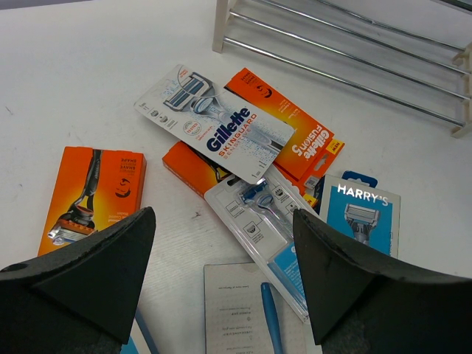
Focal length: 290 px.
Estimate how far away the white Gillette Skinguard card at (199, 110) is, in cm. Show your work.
Actual span ≈ 19.7 cm
Edges: (156, 84), (275, 158)
Span in the image = √((275 - 156)² + (158 - 84)²) = 140 px
Distance = focal length × actual span / span in the image = 290 × 19.7 / 140 = 40.8 cm
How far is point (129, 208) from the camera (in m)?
0.36
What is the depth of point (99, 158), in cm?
37.1
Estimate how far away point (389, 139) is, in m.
0.48
